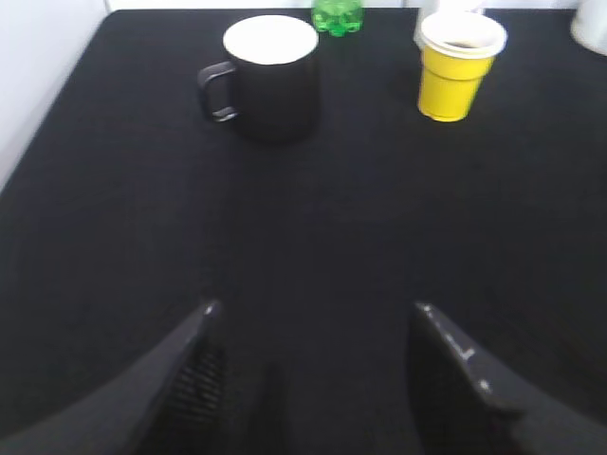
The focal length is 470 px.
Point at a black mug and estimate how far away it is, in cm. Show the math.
Position in the image: (270, 70)
Opposite edges: (197, 78), (318, 78)
Apparent span = 318 - 197 = 121 px
True span ~ 10.3 cm
Depth = focal length * true span / apparent span = 470 * 10.3 / 121 = 40.0 cm
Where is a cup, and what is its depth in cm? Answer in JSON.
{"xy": [465, 42], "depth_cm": 42.1}
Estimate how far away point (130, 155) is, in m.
0.41
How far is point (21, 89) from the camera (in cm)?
45.9
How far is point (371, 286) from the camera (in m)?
0.32
